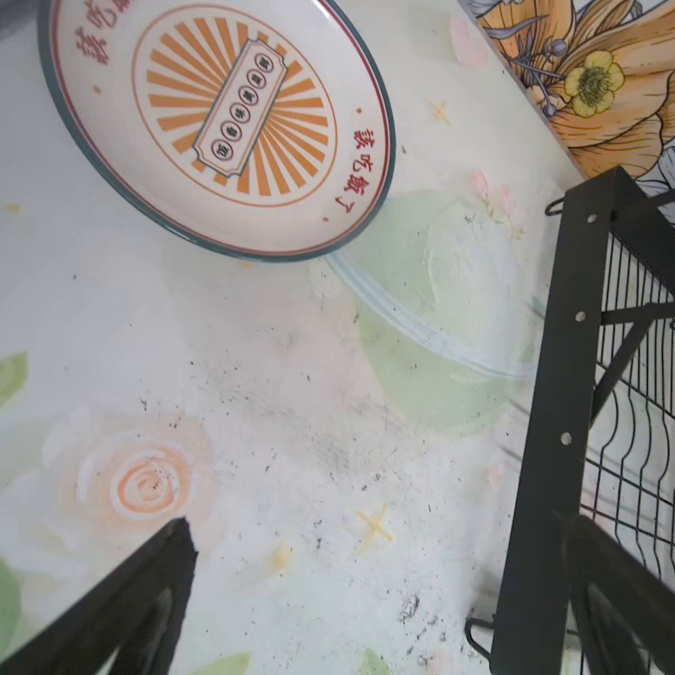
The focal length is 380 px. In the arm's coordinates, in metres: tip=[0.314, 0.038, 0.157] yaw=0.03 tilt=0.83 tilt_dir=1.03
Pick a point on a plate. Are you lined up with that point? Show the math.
Plate: at (224, 108)
Going straight down, the gripper lands at: (247, 469)
Offset right in the image ≈ -0.029 m
Offset up in the image ≈ 0.205 m
Image right, in the arm's axes = (cos(yaw), sin(yaw)) = (cos(0.03), sin(0.03)) = (1.000, 0.030)
Image up, in the arm's axes = (-sin(yaw), cos(yaw)) = (-0.030, 1.000)
Move = offset right × image right + offset up × image up = -0.029 × (1.000, 0.030) + 0.205 × (-0.030, 1.000) = (-0.035, 0.204) m
New position = tip + move = (0.314, 0.038) + (-0.035, 0.204) = (0.279, 0.242) m
Distance to move = √((-0.035)² + 0.204²) = 0.207 m
Lined up (within 0.02 m)? 0.207 ≥ 0.02, so no
